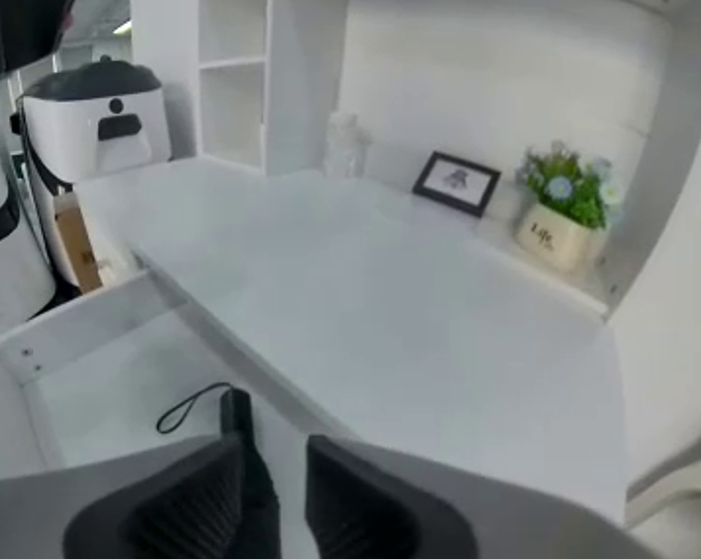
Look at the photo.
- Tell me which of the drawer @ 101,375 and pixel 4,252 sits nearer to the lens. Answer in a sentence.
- The drawer @ 101,375 is closer.
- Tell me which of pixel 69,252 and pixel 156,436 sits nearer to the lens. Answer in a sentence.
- Pixel 156,436 is closer.
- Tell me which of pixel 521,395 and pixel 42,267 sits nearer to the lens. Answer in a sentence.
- Pixel 521,395 is closer.
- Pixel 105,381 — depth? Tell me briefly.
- Approximately 279 millimeters.
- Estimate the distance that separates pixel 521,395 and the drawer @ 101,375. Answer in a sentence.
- My estimate is 475 millimeters.
